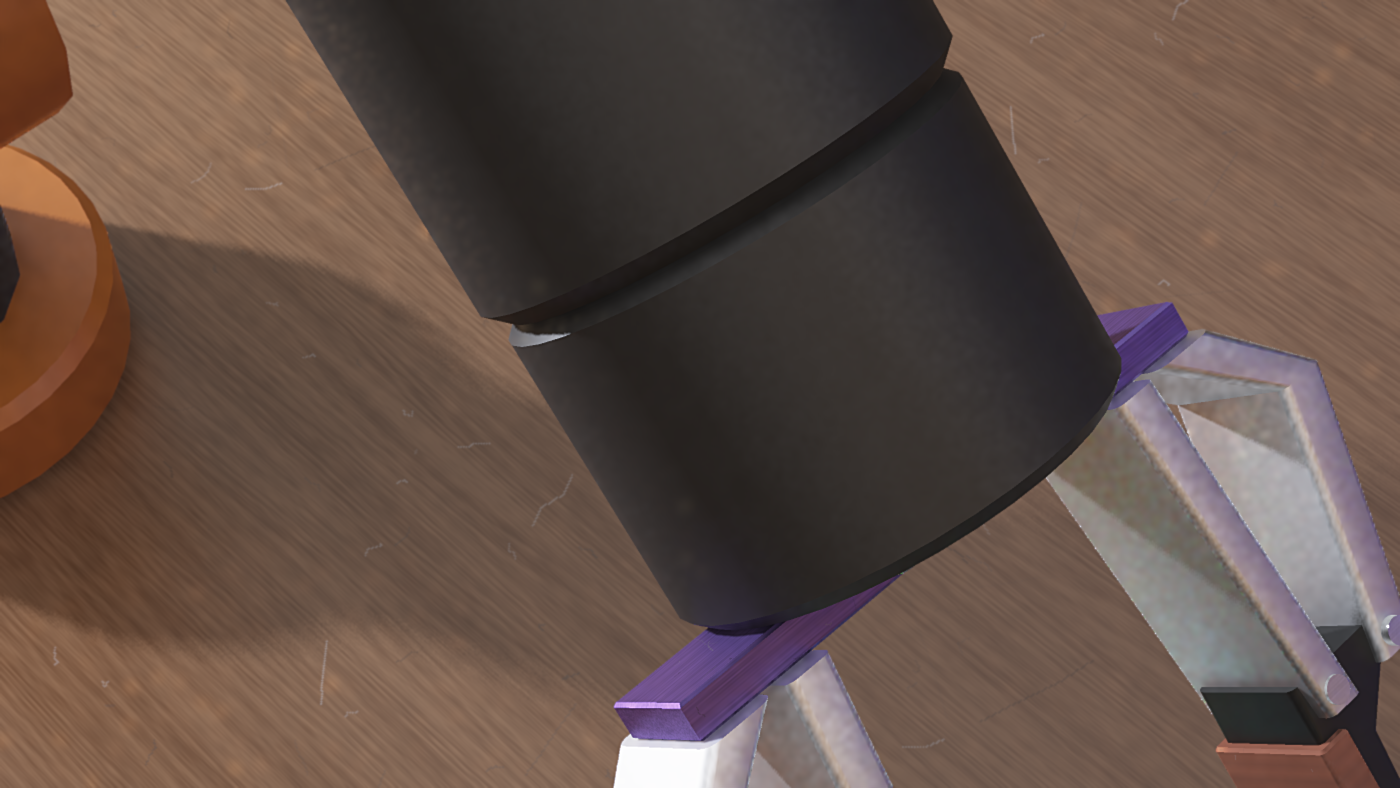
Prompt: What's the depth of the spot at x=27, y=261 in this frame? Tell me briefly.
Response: I'd estimate 795 millimetres.

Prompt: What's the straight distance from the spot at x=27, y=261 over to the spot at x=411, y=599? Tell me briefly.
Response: roughly 156 millimetres

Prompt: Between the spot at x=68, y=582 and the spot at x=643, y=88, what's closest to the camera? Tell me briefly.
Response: Should be the spot at x=643, y=88.

